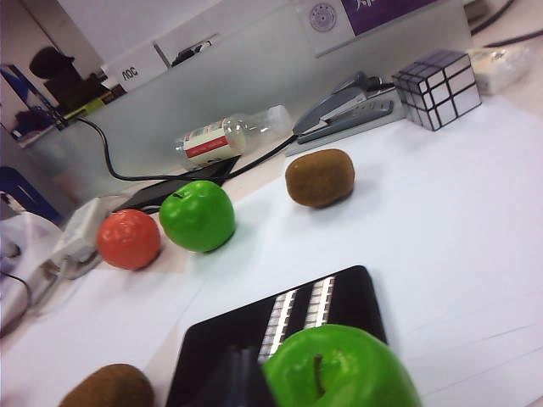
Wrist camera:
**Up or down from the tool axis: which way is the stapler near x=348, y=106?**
down

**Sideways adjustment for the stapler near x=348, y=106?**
3.6 inches right

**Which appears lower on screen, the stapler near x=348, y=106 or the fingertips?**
the fingertips

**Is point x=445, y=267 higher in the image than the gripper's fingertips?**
yes

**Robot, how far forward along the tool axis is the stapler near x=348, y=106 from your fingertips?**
around 16.8 inches

